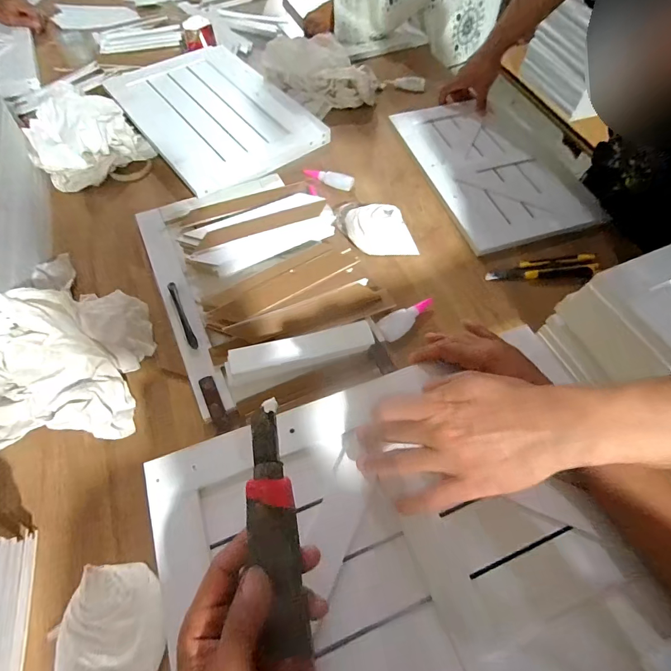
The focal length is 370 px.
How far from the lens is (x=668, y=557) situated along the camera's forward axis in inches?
11.05

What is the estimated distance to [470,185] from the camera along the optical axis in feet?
2.39

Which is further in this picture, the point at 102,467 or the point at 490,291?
the point at 490,291

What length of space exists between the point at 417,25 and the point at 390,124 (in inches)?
16.56

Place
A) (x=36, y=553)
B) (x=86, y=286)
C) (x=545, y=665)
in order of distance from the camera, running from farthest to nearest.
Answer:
(x=86, y=286) > (x=36, y=553) > (x=545, y=665)

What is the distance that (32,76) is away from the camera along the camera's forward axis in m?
0.89

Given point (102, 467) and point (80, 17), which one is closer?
point (102, 467)

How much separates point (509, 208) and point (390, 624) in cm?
67.8

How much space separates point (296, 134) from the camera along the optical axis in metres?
0.76

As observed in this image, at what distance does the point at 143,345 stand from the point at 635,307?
2.015 feet

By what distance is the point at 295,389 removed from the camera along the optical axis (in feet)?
1.65

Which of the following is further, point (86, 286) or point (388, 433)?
point (86, 286)

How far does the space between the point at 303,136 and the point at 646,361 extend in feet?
2.24

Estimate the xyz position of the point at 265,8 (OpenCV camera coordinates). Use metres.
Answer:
(-0.216, -1.013, 1.168)

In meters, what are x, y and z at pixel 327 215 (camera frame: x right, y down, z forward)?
(-0.014, -0.200, 0.627)

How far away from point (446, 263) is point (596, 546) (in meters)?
0.45

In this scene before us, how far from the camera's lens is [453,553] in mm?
304

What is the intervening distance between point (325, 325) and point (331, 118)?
57.2 centimetres

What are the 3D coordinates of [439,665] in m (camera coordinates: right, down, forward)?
(0.075, 0.240, 0.269)

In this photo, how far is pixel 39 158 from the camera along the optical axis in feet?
2.27

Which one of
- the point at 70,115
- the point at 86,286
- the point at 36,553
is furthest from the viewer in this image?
the point at 70,115

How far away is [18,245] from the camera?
0.54 meters

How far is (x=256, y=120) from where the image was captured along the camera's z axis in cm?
76.9
